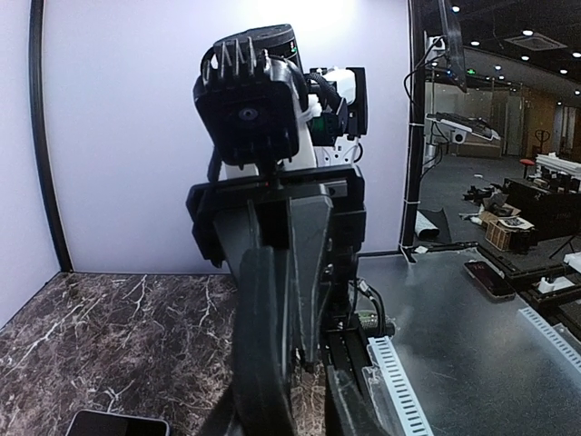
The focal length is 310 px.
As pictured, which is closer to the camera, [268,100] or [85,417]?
[268,100]

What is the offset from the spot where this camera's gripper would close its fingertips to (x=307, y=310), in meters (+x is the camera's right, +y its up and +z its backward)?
(0.007, 0.017, -0.030)

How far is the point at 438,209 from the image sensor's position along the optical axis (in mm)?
3452

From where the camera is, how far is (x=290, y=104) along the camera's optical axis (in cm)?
11.4

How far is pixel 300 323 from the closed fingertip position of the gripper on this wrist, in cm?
2.7

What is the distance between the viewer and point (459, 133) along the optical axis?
2.625 ft

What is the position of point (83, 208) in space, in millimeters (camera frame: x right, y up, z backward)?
(-574, 31, -767)

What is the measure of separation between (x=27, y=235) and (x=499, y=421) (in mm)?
1086

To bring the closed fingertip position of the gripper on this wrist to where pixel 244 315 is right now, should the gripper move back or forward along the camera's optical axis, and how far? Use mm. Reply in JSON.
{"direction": "back", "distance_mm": 17}

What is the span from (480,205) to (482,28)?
284.8cm

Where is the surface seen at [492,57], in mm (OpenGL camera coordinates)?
(3618, 2793, -4040)

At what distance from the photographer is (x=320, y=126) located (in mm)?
268

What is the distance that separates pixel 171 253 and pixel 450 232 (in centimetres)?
280.8

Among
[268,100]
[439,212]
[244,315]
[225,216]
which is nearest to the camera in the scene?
[244,315]

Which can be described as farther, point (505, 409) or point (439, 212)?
point (439, 212)

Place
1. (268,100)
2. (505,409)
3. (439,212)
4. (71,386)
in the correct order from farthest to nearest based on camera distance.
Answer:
(439,212) → (71,386) → (505,409) → (268,100)

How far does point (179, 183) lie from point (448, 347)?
703 mm

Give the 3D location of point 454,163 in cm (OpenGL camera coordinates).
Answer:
(313.4, 101.3, -506.9)

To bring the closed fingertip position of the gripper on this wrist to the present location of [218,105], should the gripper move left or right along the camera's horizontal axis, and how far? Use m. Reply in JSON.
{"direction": "left", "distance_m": 0.027}

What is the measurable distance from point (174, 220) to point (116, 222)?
7.04 inches

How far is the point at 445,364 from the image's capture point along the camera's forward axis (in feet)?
1.42

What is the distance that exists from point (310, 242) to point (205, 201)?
67mm

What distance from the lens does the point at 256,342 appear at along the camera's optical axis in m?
0.07

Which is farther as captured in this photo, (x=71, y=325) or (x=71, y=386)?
(x=71, y=325)

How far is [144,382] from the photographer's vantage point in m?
0.42

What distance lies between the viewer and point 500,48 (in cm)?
376.6

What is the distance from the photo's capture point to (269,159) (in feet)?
0.49
